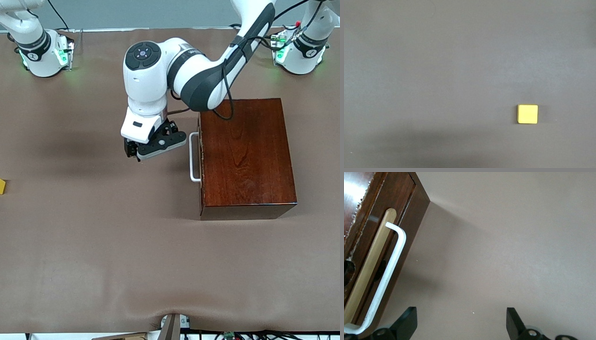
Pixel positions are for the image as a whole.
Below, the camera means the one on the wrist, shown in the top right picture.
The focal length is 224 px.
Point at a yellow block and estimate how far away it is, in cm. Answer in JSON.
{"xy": [527, 115], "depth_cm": 61.5}
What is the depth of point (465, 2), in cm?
61.7
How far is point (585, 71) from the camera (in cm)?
63.0
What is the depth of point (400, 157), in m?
0.664
